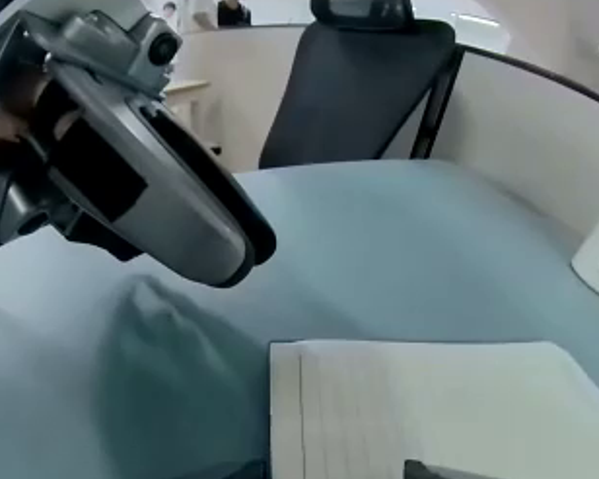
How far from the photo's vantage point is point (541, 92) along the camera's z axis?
0.431 m

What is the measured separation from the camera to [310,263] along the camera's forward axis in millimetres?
216

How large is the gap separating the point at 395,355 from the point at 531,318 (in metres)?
0.149

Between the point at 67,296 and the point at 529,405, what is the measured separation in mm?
293

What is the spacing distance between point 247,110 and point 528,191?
1015mm

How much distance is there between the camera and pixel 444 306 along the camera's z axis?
19.2 centimetres

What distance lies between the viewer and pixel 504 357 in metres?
0.150

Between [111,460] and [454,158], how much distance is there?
2.344 ft

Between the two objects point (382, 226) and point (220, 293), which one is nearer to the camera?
point (220, 293)

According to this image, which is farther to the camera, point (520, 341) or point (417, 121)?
point (417, 121)

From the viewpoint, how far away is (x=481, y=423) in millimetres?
109

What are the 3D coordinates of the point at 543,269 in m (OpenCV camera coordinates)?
(0.276, 0.019, 0.270)

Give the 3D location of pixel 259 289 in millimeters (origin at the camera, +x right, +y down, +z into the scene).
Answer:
(-26, 31, 187)

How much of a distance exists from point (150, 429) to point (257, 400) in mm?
50

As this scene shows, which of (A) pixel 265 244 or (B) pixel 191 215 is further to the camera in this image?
(A) pixel 265 244

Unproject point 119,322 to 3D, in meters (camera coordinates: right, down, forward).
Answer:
(-0.104, 0.042, 0.153)

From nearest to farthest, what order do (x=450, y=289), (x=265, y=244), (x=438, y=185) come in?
(x=265, y=244) → (x=450, y=289) → (x=438, y=185)

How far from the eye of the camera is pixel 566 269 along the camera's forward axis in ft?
0.930

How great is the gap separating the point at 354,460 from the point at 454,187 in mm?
443

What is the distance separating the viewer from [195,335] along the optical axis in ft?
0.492

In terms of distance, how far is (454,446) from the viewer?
0.099 metres

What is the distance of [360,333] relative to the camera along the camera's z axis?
0.162 metres

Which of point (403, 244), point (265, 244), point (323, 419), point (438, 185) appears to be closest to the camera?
point (323, 419)
